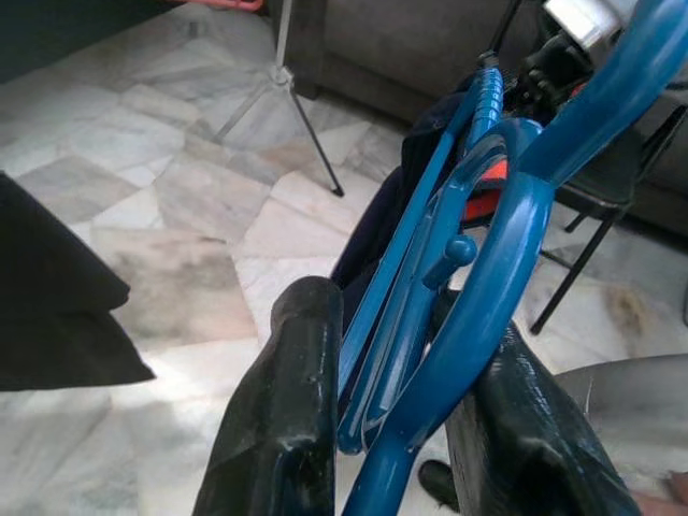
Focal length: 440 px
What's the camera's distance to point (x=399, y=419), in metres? Approximately 0.070 m.
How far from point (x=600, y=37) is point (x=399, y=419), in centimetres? Best guess: 29.4 cm.
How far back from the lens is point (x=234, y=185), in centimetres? I'd say 130.1 cm.
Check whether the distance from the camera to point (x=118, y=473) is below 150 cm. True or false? true
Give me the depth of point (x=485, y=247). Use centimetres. Point (x=485, y=247) sits about 6.6 cm away.
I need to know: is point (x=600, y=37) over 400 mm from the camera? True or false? false
